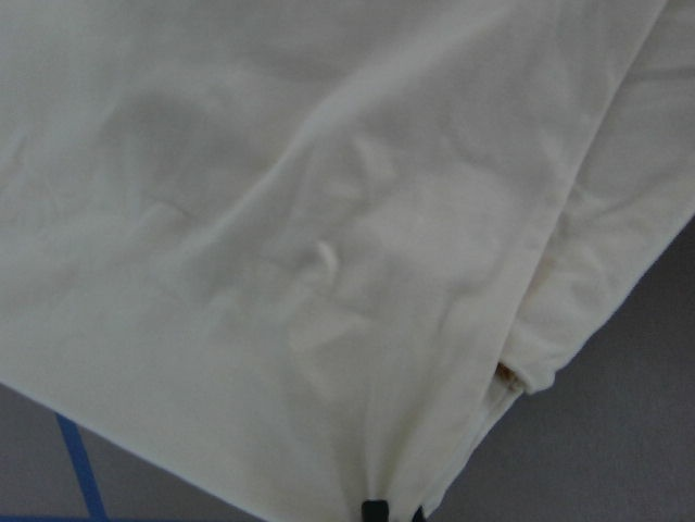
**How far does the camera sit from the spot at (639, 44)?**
0.176 metres.

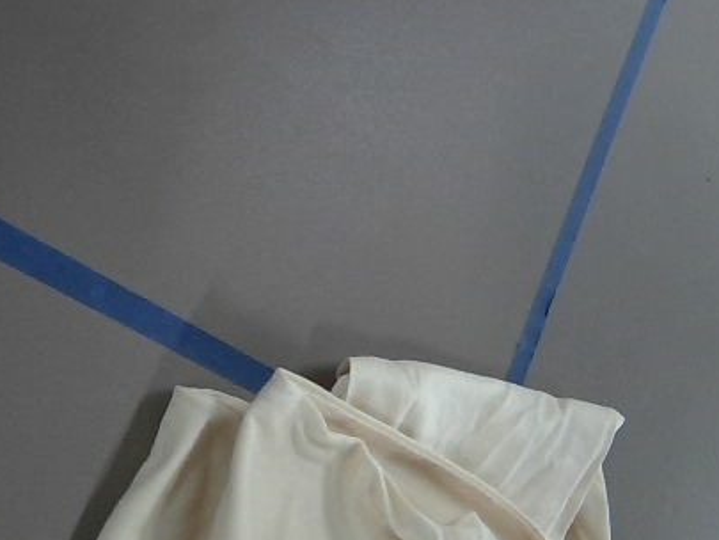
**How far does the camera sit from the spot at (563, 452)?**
0.327 metres.

